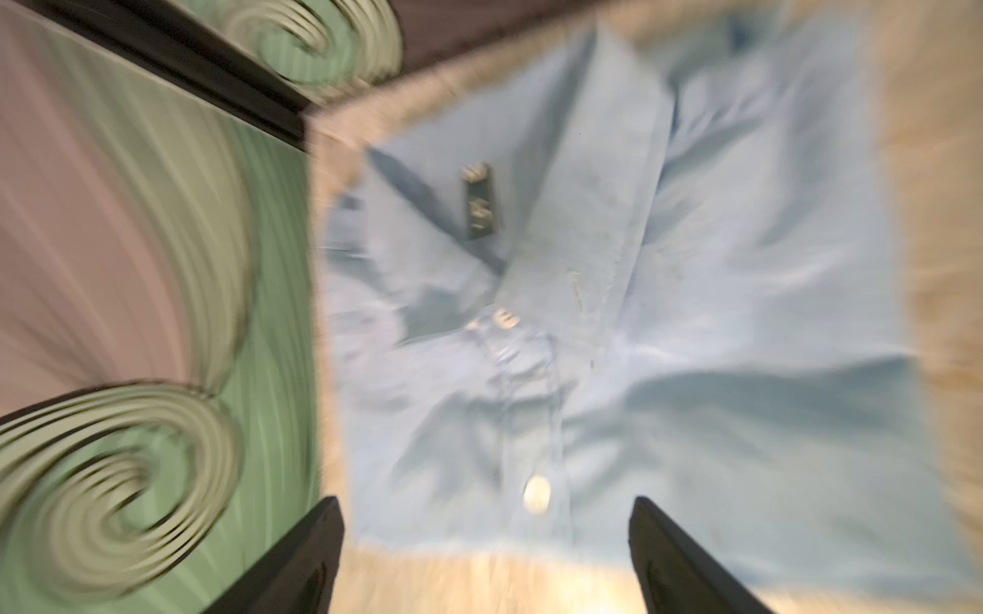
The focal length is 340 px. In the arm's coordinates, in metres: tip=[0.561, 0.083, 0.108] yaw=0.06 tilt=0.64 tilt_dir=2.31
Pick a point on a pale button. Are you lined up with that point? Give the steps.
Pale button: at (536, 492)
Where the gripper would land if lowered vertically: (546, 434)
Offset right in the image ≈ -0.003 m
Offset up in the image ≈ -0.024 m
Image right, in the arm's axes = (cos(yaw), sin(yaw)) = (cos(0.06), sin(0.06)) = (0.998, 0.060)
Image up, in the arm's axes = (-sin(yaw), cos(yaw)) = (-0.060, 0.998)
Move = offset right × image right + offset up × image up = -0.003 × (0.998, 0.060) + (-0.024) × (-0.060, 0.998) = (-0.002, -0.024) m
New position = tip + move = (0.561, 0.083) + (-0.002, -0.024) = (0.559, 0.059) m
Length of the move = √((-0.002)² + (-0.024)²) = 0.024 m
Lined up (within 0.02 m)? 0.024 ≥ 0.02, so no
